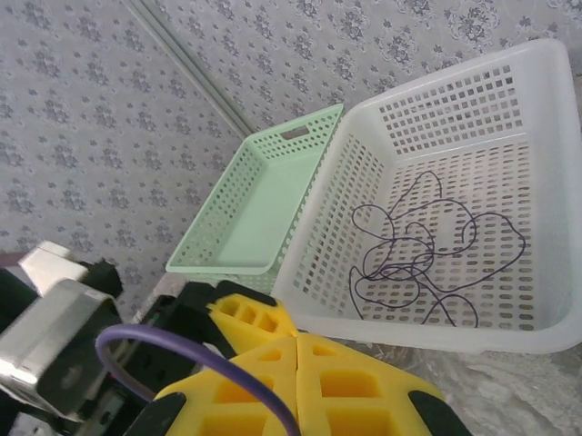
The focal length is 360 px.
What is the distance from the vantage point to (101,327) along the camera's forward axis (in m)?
0.147

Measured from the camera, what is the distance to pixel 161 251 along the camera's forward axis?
83.5 cm

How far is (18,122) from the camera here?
643 mm

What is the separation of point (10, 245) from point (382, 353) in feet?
2.206

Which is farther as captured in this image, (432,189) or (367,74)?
(367,74)

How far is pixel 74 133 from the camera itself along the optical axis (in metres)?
0.703

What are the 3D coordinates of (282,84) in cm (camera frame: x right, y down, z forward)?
(-2.2, -29.3, 77.2)

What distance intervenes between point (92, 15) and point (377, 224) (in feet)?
2.336

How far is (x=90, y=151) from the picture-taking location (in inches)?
28.47

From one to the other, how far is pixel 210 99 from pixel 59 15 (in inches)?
13.36

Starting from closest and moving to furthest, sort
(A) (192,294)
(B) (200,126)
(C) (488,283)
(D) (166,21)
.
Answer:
(A) (192,294) < (C) (488,283) < (D) (166,21) < (B) (200,126)

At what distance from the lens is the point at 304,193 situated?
492 mm

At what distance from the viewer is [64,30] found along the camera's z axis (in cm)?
68.5

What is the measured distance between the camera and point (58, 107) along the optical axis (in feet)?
2.240

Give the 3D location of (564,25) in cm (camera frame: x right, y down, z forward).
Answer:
(33.9, -24.0, 43.9)

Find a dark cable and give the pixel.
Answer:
[418, 254]

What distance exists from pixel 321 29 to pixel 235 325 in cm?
57.6

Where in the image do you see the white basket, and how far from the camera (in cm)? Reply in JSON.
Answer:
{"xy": [455, 109], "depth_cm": 46.2}

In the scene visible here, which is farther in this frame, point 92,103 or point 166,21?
point 166,21
